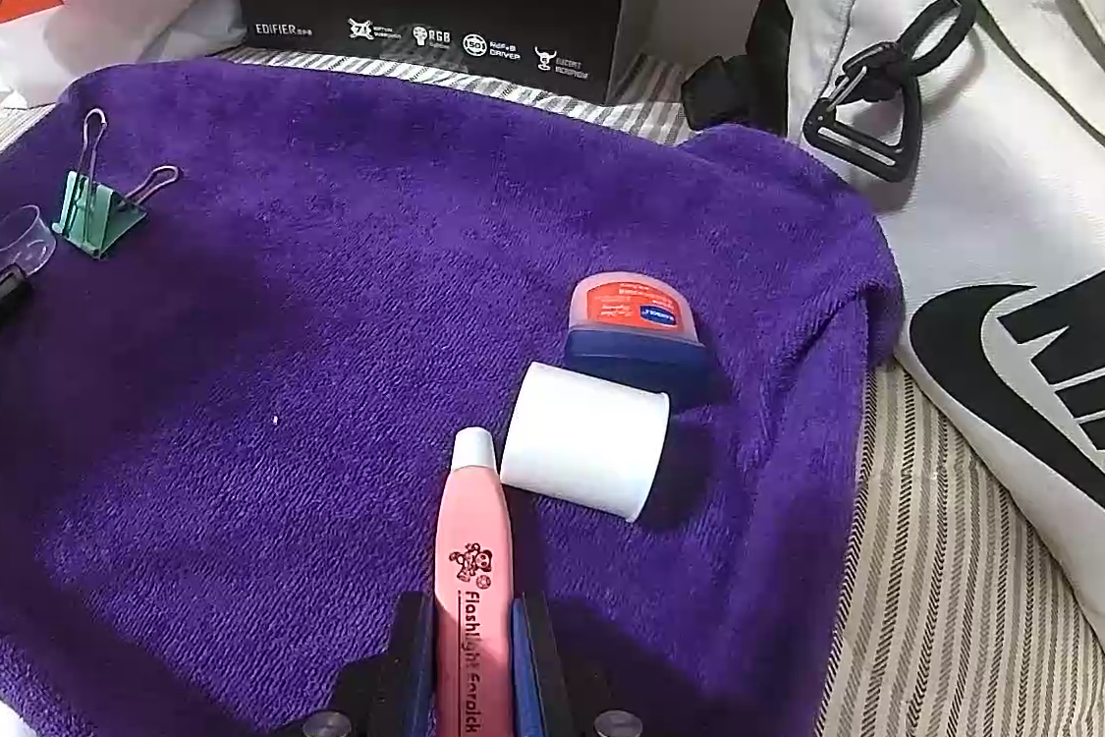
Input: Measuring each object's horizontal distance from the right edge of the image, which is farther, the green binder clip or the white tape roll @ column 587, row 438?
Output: The green binder clip
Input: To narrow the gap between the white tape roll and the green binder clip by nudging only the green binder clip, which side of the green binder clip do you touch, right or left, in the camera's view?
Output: Left
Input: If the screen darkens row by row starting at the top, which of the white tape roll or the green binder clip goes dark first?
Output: The green binder clip
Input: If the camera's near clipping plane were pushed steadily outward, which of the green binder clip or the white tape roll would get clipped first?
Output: The white tape roll
